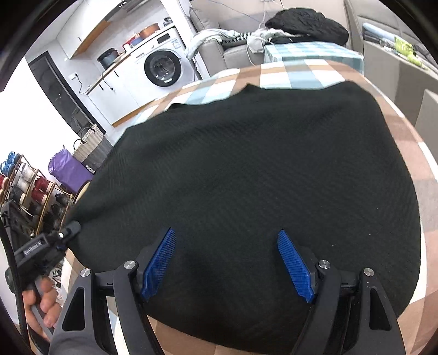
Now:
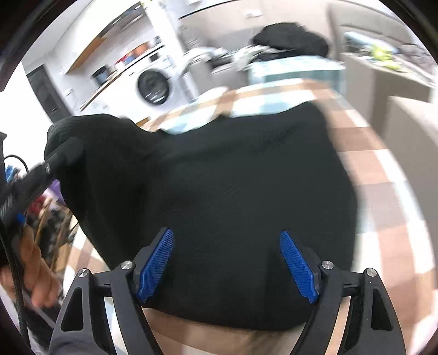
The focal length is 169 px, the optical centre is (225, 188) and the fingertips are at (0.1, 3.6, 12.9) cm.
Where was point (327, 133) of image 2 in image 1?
[381, 116]
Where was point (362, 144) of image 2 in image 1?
[405, 134]
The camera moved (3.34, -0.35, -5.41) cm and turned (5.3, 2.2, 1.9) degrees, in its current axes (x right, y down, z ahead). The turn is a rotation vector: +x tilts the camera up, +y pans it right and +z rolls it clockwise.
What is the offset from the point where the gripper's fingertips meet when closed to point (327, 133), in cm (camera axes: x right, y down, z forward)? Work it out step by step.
In image 1: (381, 116)
Lens distortion: too large to triangulate
Depth ≈ 22.0 cm
Right of the camera ≈ 16.1 cm
Down from the camera ≈ -8.7 cm
Offset = (right, down, depth) - fingertips = (16.1, -8.7, 22.0) - (0.1, 3.6, 12.9) = (16.0, -12.3, 9.1) cm
Between the fingers? no
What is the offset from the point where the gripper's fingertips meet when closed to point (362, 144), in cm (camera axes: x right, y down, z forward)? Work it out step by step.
In image 1: (405, 134)
Lens distortion: too large to triangulate
Depth ≈ 18.4 cm
Right of the camera ≈ 20.6 cm
Down from the camera ≈ -6.5 cm
Offset = (right, down, depth) - fingertips = (20.6, -6.5, 18.4) - (0.1, 3.6, 12.9) = (20.5, -10.1, 5.5) cm
Between the fingers? no
